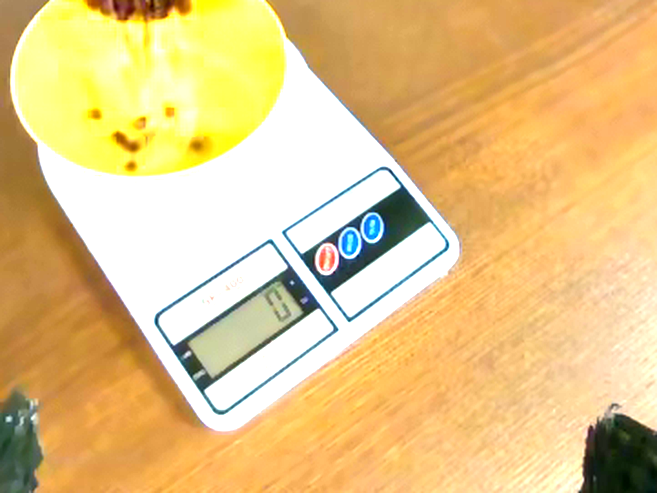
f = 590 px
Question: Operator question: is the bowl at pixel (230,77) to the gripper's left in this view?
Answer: Yes

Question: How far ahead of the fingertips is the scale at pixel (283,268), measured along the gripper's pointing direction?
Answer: 18.0 centimeters

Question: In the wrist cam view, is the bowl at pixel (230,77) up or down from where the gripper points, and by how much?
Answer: Up: 0.9 centimeters

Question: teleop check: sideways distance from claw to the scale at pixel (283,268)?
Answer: Left: 1.8 centimeters

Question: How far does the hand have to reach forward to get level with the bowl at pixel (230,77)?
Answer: 23.9 centimeters

